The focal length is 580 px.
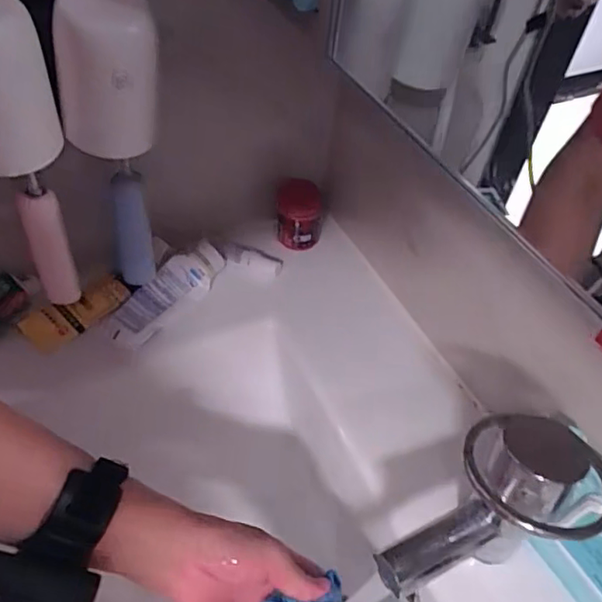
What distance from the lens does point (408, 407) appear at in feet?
1.777

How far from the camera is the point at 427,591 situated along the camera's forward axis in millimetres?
494

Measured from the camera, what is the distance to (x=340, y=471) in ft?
1.729

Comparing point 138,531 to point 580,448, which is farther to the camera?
point 138,531

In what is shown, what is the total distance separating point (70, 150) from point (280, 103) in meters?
0.213

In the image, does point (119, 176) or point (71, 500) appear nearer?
point (71, 500)

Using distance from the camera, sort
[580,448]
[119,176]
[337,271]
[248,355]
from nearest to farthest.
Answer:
[580,448]
[119,176]
[248,355]
[337,271]

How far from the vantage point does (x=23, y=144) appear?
35.4cm

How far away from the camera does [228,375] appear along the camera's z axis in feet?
1.873

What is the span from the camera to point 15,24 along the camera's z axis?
326mm

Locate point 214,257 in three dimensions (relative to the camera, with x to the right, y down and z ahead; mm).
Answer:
(-93, -47, 618)

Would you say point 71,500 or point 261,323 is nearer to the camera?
point 71,500

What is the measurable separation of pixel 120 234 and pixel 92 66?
0.626 ft

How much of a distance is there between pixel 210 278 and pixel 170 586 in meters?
0.315

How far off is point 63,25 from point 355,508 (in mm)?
448

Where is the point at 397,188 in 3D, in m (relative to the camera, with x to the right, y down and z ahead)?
(0.110, -0.127, 0.654)

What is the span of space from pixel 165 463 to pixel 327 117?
1.261 feet

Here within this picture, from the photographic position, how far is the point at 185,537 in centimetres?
38.2

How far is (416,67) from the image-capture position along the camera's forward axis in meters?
0.494

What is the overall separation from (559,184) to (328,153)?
0.771 ft

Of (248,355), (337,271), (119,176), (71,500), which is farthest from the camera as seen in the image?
(337,271)

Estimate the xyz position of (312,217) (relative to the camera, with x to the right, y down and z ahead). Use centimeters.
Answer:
(1.3, -9.4, 65.0)

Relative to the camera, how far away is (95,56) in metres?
0.350
